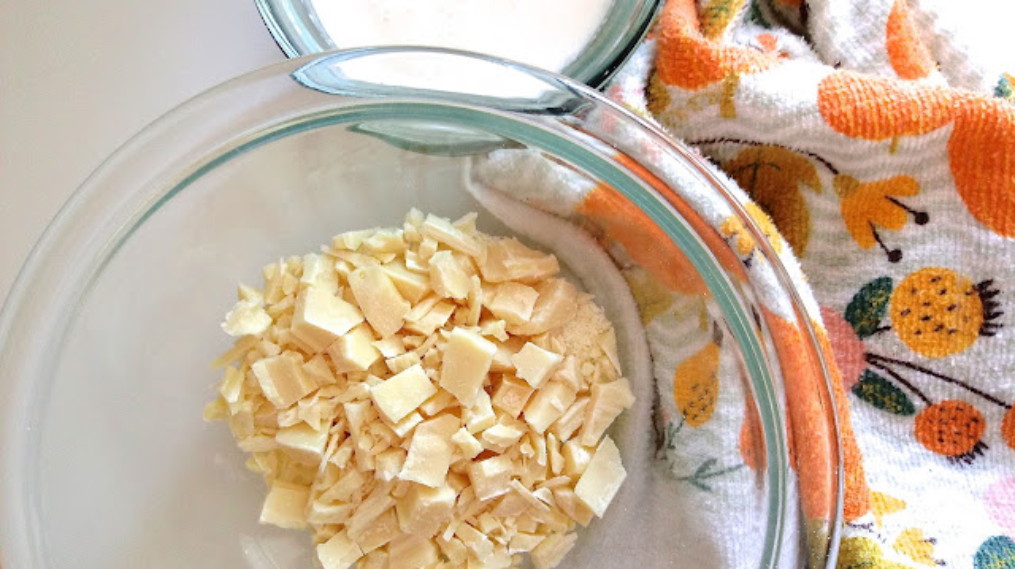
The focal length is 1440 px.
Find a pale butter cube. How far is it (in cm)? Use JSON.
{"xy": [601, 477], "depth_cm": 33.6}
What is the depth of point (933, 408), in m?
0.347
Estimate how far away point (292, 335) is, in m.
0.332
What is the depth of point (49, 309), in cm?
33.2
